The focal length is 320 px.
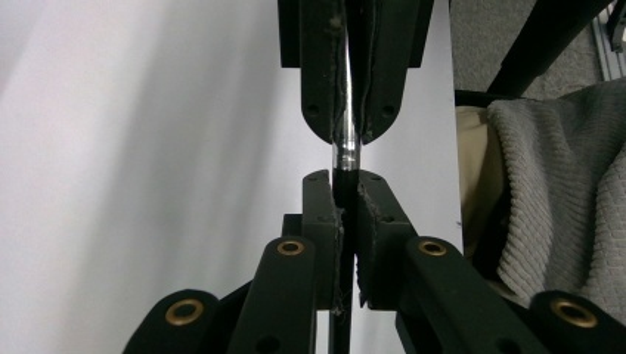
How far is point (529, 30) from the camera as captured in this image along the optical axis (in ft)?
1.35

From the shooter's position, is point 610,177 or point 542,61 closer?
point 610,177

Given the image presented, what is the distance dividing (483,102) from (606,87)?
0.435 feet

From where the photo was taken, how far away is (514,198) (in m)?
0.26

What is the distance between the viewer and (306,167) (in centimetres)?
19.3

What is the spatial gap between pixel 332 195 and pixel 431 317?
43 mm

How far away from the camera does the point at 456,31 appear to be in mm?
1068

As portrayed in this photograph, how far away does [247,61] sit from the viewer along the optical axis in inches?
8.32

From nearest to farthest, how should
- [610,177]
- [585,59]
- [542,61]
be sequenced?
[610,177] → [542,61] → [585,59]

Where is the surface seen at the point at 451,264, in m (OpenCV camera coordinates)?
(0.028, 0.018, 0.064)

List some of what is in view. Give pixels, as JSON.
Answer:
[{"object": "slim brush", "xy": [344, 151]}]

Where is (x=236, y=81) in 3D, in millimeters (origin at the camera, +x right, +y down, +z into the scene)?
(-49, -62, 207)

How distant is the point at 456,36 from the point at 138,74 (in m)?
1.12

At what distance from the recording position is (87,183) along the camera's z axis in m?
0.18

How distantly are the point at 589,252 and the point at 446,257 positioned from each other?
266mm

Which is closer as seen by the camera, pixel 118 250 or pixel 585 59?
pixel 118 250

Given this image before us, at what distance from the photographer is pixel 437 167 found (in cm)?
19.7

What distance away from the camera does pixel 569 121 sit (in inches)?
12.97
